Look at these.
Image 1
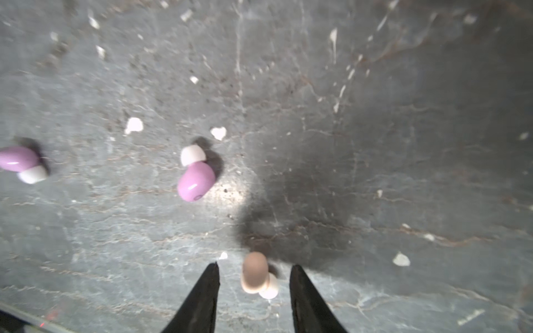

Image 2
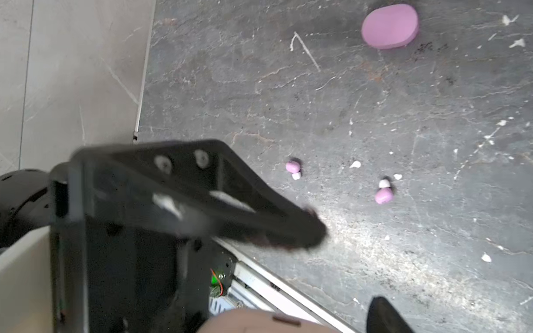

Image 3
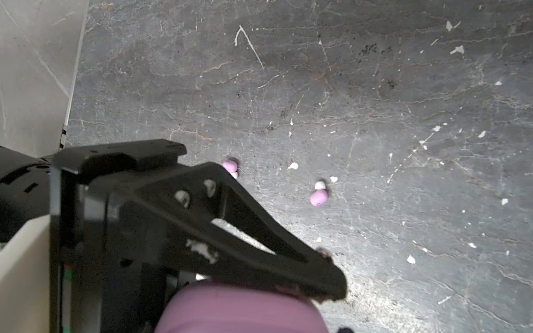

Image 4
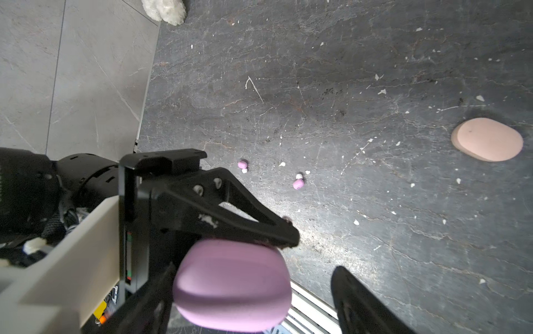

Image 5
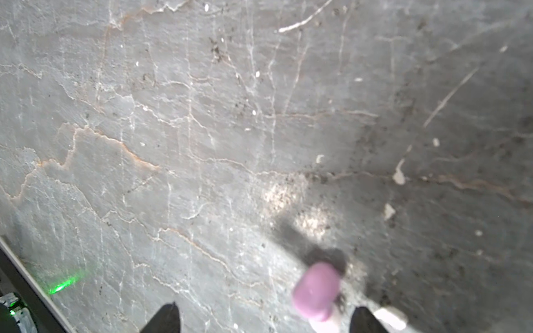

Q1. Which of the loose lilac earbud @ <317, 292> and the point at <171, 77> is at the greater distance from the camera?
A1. the point at <171, 77>

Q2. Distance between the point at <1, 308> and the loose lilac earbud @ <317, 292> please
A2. 308 mm

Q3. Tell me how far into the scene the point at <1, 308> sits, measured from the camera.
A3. 253 mm

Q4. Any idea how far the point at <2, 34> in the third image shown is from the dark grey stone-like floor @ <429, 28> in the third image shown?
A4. 676 mm

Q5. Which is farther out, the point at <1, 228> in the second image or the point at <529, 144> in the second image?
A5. the point at <529, 144> in the second image

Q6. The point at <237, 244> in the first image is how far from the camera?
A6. 112 mm

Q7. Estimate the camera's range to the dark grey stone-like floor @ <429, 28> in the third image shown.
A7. 312 mm

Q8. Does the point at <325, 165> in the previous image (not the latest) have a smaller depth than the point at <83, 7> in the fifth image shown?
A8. no

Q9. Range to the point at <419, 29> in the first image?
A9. 71 mm

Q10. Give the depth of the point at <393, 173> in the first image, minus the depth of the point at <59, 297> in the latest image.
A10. -159 mm

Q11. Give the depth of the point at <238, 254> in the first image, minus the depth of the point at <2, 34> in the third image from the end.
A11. -383 mm

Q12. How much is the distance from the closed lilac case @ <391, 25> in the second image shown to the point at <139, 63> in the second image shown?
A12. 578 mm

